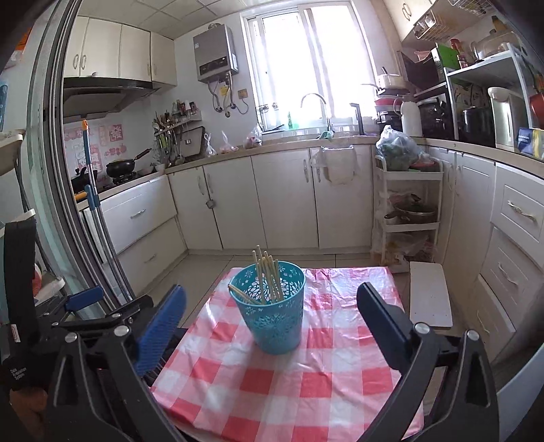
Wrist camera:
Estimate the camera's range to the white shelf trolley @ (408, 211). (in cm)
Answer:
about 92.9 cm
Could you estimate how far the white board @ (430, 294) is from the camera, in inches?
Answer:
about 22.9 in
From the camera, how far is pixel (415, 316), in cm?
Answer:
about 52.5 cm
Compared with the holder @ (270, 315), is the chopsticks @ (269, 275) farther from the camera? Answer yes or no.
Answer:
yes
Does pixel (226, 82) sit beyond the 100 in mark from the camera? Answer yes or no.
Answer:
no
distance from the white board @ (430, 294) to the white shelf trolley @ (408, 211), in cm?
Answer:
about 49.9 cm
